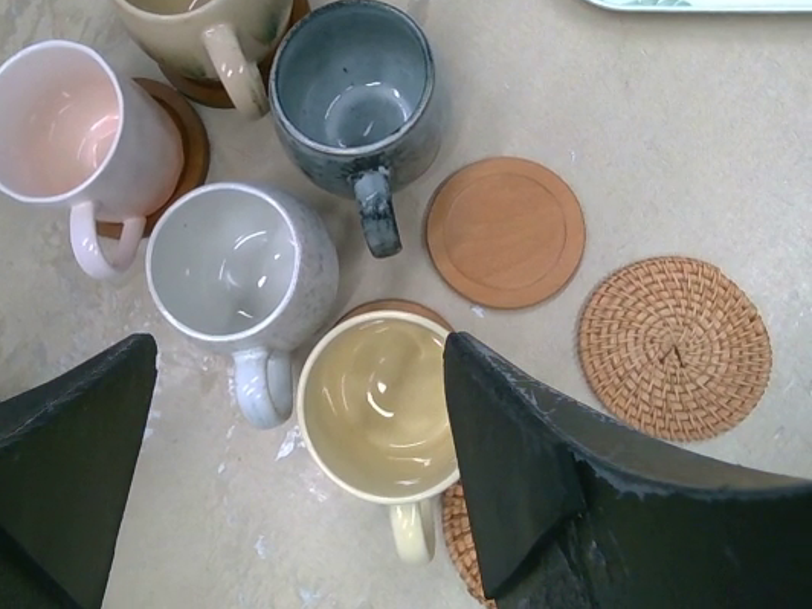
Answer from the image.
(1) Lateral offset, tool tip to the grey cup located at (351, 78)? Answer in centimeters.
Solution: Right: 2.2 cm.
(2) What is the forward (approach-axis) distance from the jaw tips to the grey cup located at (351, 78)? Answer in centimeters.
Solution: 23.7 cm.
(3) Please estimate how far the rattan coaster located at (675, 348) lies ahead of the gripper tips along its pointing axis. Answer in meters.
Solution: 0.094 m.
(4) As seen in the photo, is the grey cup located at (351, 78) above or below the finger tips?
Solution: Above.
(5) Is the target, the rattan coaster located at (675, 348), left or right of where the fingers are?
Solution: Right.
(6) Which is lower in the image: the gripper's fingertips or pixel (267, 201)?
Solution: The gripper's fingertips.
